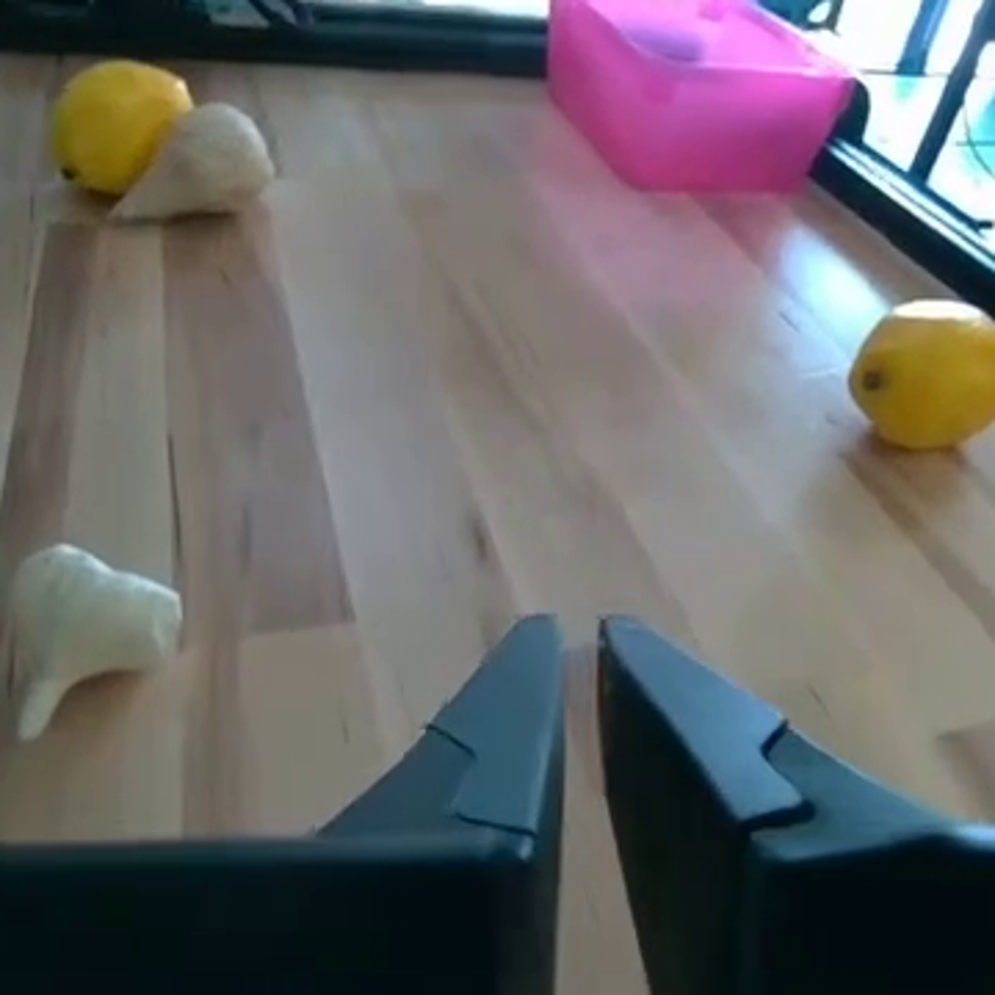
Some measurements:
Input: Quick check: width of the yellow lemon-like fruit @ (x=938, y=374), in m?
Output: about 0.053 m
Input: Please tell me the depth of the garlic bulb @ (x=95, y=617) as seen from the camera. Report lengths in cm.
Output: about 19.1 cm
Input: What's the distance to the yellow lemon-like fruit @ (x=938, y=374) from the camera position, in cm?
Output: about 29.8 cm
